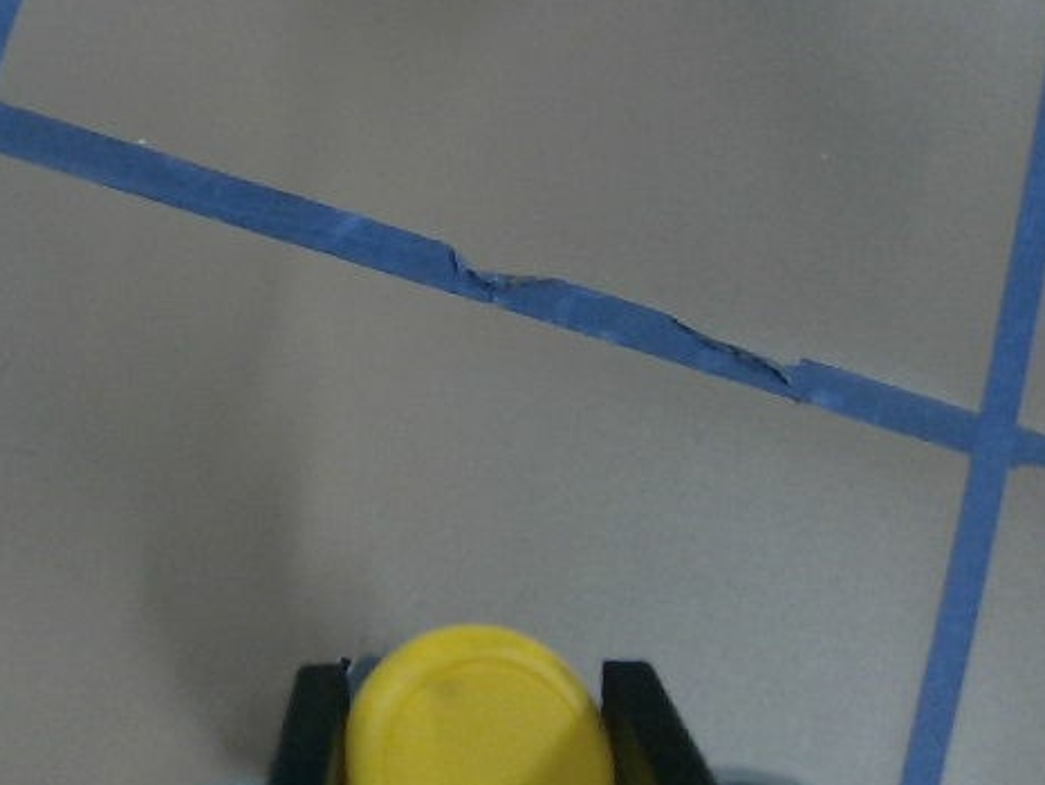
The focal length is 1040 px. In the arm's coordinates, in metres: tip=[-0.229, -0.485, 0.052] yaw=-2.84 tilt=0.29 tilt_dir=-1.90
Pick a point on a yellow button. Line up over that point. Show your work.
Yellow button: pixel (476, 750)
Spot straight below the gripper: (471, 727)
Gap right in the picture: about -0.001 m
Gap up in the picture: about -0.001 m
Picture right, in the arm's axes = (cos(yaw), sin(yaw)) = (cos(-2.84), sin(-2.84)) = (-0.955, -0.297)
Picture up, in the arm's axes = (-sin(yaw), cos(yaw)) = (0.297, -0.955)
Move = gap right * picture right + gap up * picture up = -0.001 * (-0.955, -0.297) + (-0.001) * (0.297, -0.955) = (0.001, 0.001) m
New position = tip + move = (-0.229, -0.485) + (0.001, 0.001) = (-0.228, -0.484) m
Length of the move = sqrt(0.001^2 + 0.001^2) = 0.001 m
Lined up already (within 0.02 m)? 0.001 < 0.02, so yes
